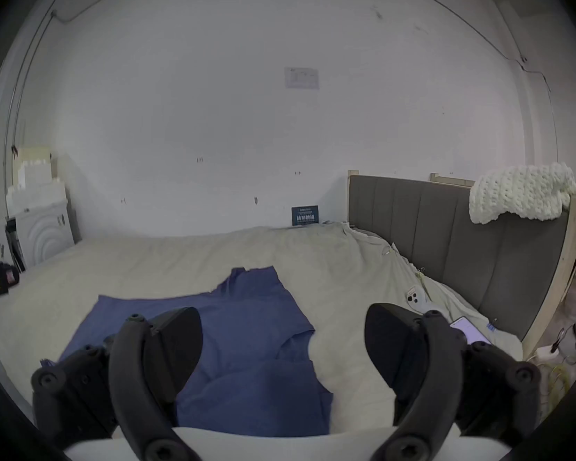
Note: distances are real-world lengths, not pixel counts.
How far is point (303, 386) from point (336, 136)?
about 128.0 cm

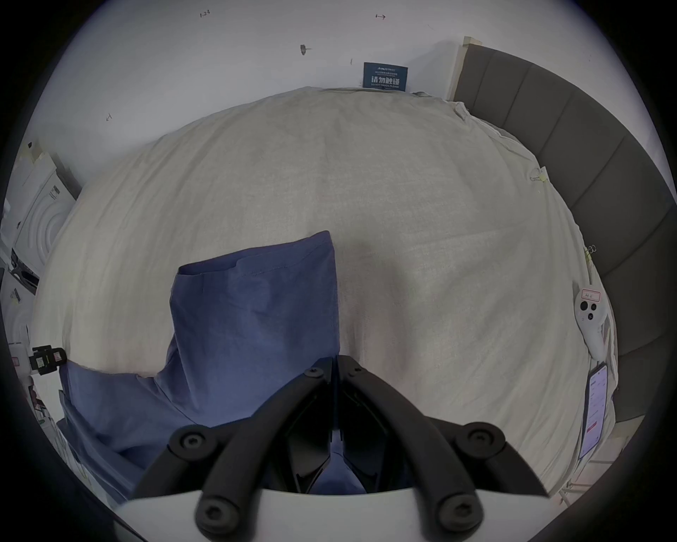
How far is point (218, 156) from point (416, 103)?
about 56.4 cm

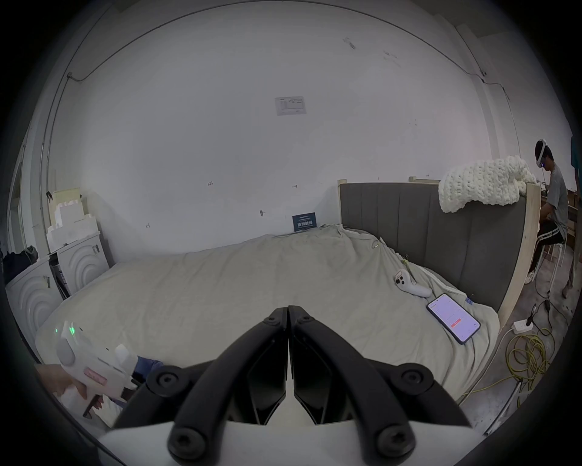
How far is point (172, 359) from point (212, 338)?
about 13.5 cm

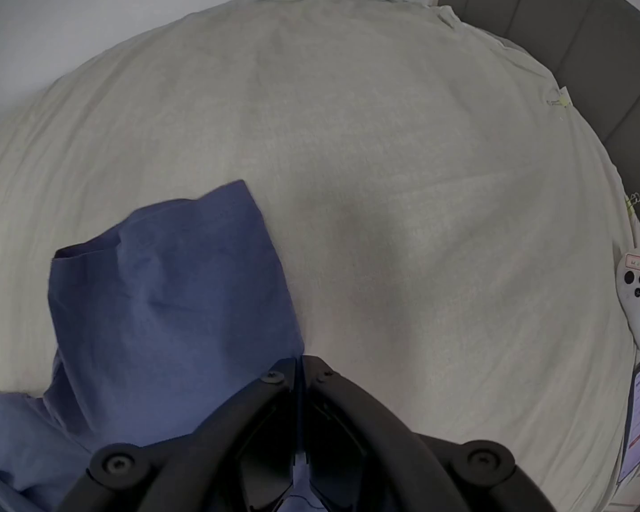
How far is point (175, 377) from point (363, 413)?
about 11.7 cm

